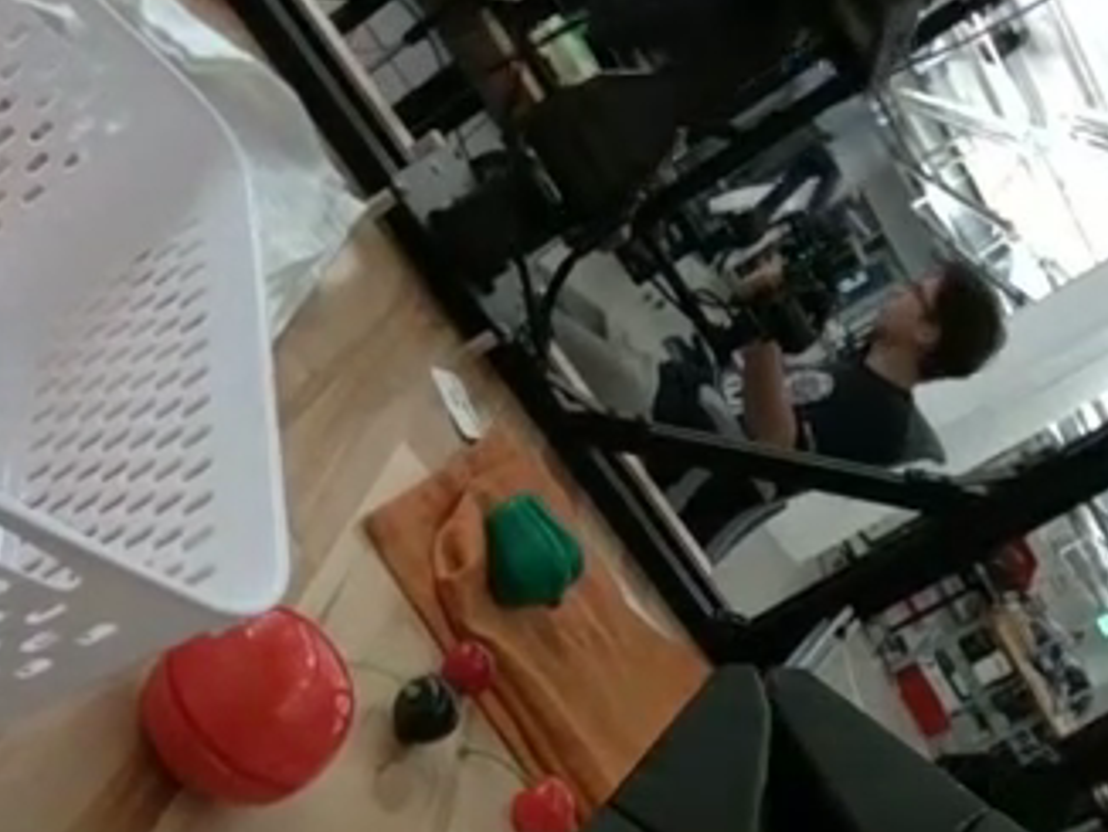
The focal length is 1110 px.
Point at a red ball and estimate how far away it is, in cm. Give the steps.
Pixel: (246, 704)
Endpoints: (158, 747), (347, 679)
Size in pixels = sqrt((347 - 158)**2 + (747 - 679)**2) = 201 px
True size ~ 5.1 cm
Depth = focal length * true size / size in pixels = 1110 * 5.1 / 201 = 28.2 cm
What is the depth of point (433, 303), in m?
0.709
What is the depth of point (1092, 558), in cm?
418.8
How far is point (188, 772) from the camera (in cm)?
28.8
